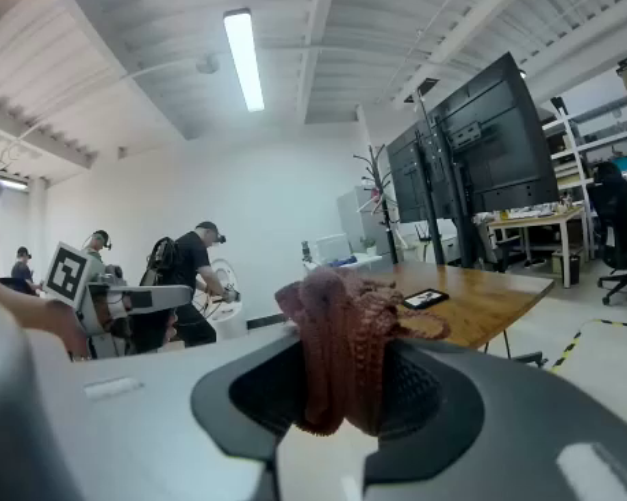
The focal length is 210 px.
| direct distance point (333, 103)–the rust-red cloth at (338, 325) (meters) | 3.32 |
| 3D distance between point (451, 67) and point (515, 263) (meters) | 2.33 |
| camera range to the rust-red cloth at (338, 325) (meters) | 0.09 |
